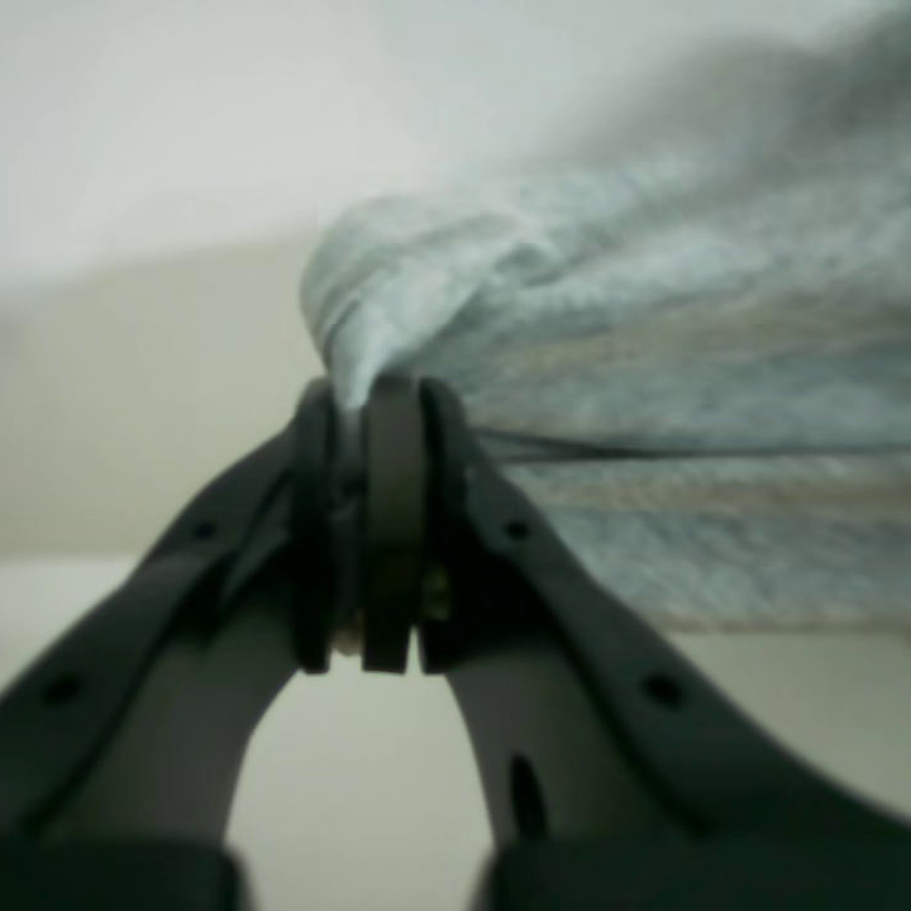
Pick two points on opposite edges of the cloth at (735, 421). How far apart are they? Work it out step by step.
Physical size ~ 12.5 cm
Endpoints: (735, 117), (735, 628)
Size in pixels = 628 - 117 = 511 px
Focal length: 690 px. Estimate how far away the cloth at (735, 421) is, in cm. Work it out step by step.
Depth = focal length * physical size / size in pixels = 690 * 12.5 / 511 = 16.9 cm
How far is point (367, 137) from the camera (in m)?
0.192
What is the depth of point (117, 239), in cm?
20.5
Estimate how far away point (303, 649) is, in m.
0.102
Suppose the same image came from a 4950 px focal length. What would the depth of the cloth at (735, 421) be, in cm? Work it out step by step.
Depth = focal length * physical size / size in pixels = 4950 * 12.5 / 511 = 121.1 cm
